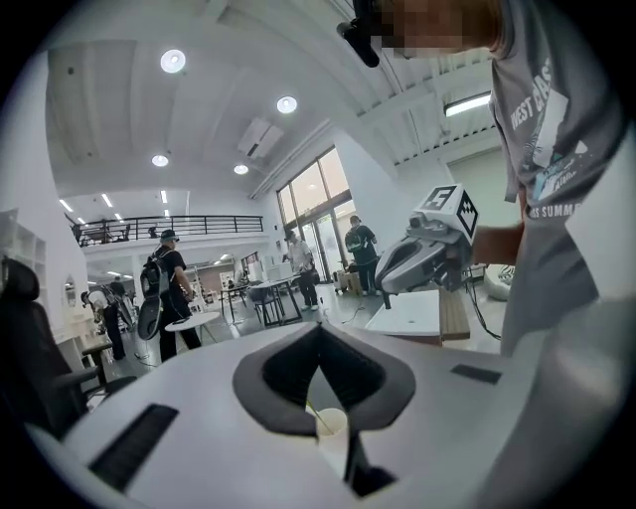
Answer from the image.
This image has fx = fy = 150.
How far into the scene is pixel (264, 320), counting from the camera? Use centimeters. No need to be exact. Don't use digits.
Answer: two hundred thirty-six centimetres
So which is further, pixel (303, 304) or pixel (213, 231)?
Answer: pixel (213, 231)
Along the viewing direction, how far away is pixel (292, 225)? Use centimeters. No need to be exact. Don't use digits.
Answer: five hundred ninety-seven centimetres
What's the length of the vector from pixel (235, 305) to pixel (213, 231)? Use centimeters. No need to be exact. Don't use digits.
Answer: two hundred ninety-seven centimetres
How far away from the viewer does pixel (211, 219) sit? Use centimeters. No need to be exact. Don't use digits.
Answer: five hundred eleven centimetres
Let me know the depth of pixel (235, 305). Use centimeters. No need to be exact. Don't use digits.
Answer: four hundred seventy-two centimetres
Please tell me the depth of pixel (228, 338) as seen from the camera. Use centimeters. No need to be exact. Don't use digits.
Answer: two hundred six centimetres
